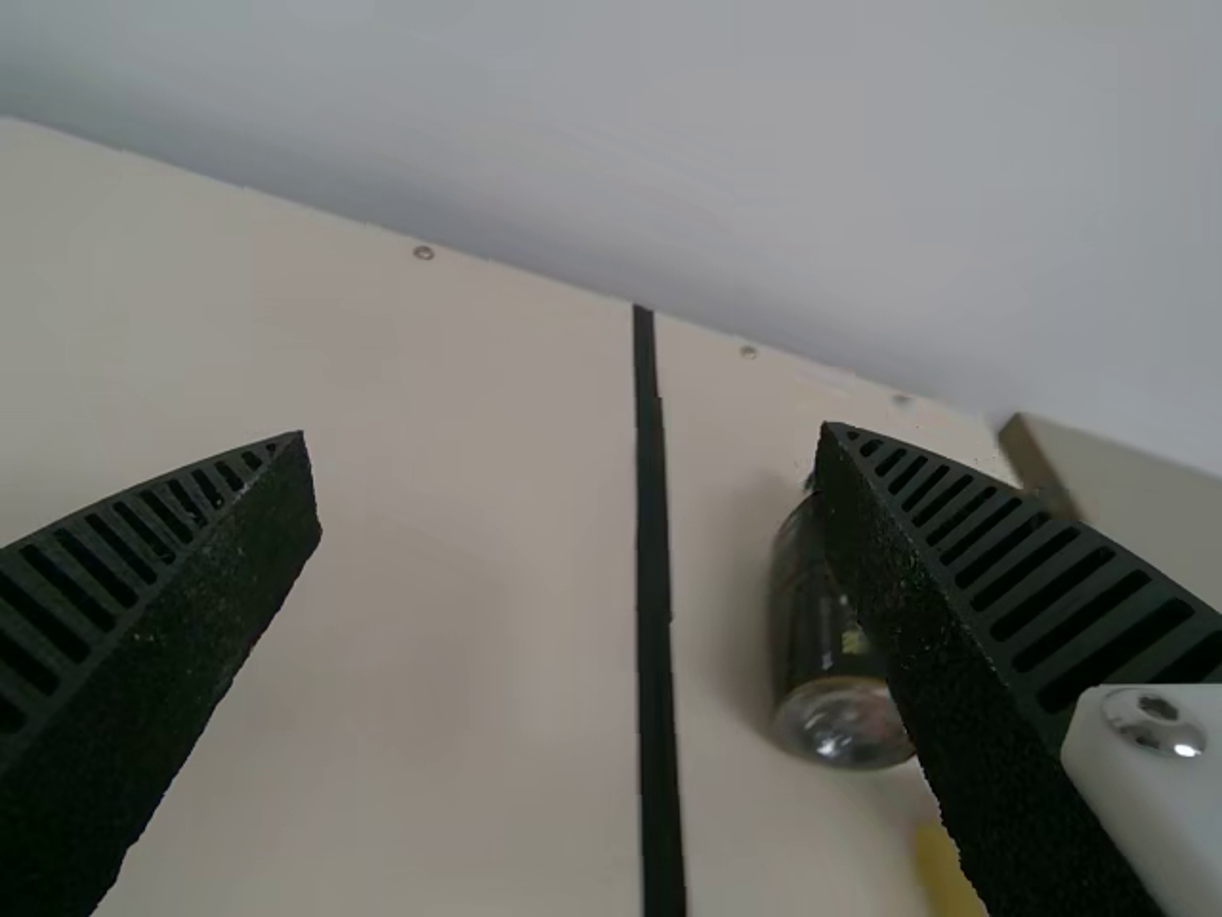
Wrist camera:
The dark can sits 30.6 centimetres from the camera.
